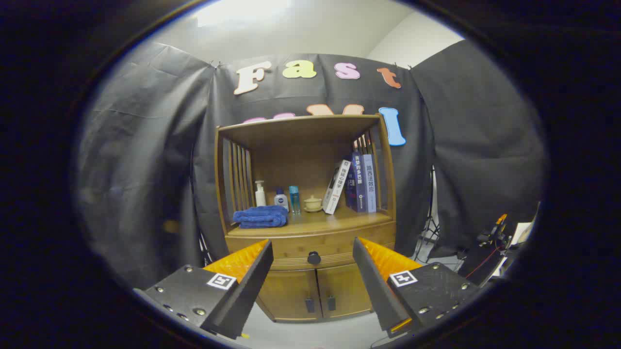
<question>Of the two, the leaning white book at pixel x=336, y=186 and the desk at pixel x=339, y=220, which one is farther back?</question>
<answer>the leaning white book</answer>
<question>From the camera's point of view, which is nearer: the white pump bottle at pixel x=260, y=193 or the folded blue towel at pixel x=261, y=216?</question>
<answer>the folded blue towel</answer>
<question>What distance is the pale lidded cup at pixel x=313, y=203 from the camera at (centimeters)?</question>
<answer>69.5 cm</answer>
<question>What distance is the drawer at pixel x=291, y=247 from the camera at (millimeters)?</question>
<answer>436 mm</answer>
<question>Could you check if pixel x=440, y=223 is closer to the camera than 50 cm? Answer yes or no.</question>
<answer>no</answer>
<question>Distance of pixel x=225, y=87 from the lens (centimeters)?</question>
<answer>80.3 cm</answer>
